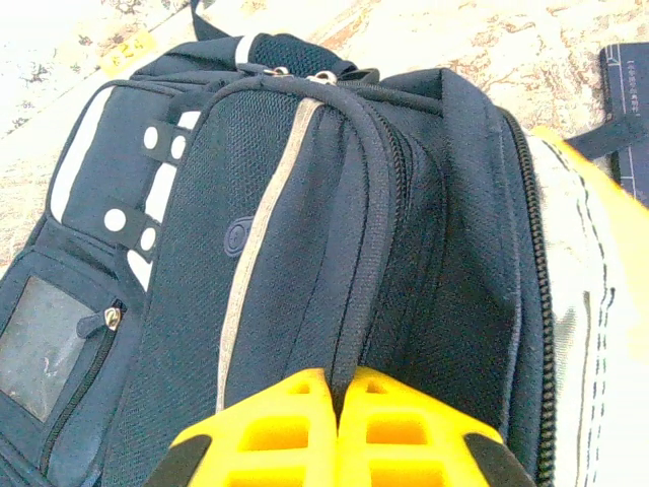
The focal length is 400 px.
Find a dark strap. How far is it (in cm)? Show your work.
Pixel: (619, 134)
Edges: (603, 125), (614, 151)
Apparent size = sqrt((614 - 603)^2 + (151 - 125)^2) = 28 px
Real size ≈ 2.3 cm
Distance = focal length * real size / apparent size = 400 * 2.3 / 28 = 32.9 cm
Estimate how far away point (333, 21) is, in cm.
37.8
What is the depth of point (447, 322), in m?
0.100
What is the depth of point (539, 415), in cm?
8.2
